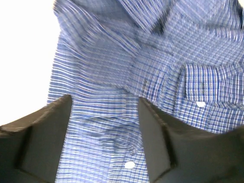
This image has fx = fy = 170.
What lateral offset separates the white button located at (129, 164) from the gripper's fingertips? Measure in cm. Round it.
right 4 cm
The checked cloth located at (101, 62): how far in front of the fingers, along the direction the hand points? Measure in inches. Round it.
3 in
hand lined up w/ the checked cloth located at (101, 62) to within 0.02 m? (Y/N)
N
